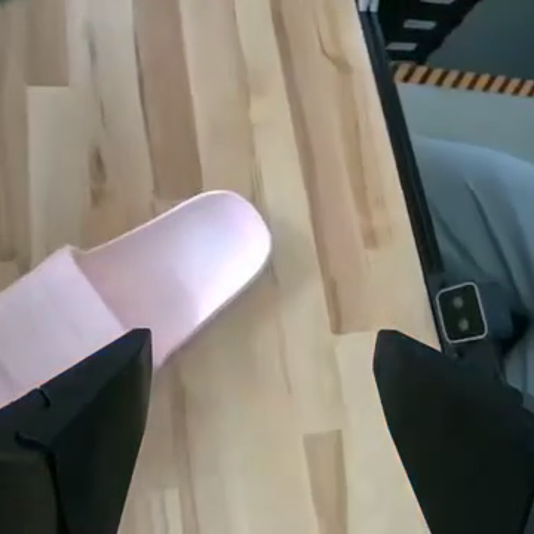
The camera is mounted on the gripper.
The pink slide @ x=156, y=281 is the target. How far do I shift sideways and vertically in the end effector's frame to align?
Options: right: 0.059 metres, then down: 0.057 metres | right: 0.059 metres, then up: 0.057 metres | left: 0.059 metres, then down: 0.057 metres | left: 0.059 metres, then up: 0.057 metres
left: 0.059 metres, then down: 0.057 metres
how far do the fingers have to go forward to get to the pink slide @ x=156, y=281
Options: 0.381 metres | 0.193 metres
0.193 metres
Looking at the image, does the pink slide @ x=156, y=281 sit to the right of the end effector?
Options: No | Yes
No
